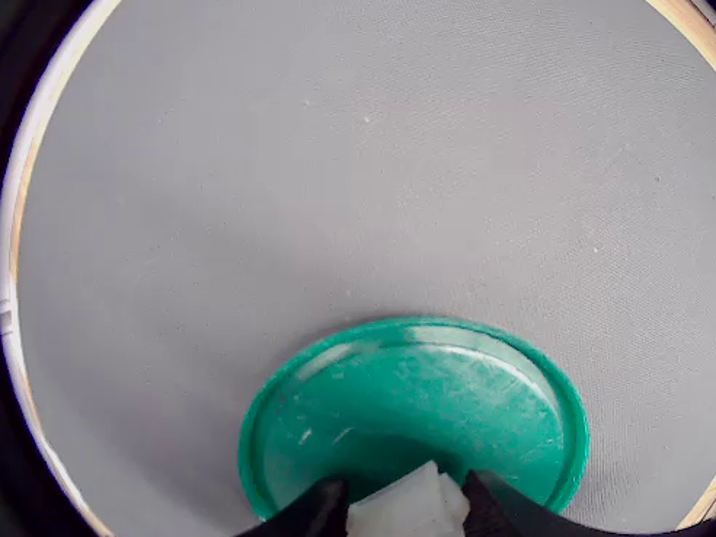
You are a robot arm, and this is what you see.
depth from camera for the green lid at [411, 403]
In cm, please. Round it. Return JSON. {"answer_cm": 8}
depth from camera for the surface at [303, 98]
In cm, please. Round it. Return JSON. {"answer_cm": 8}
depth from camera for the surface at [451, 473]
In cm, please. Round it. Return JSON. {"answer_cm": 8}
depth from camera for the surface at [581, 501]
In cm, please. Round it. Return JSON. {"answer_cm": 8}
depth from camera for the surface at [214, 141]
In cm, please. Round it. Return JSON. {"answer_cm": 9}
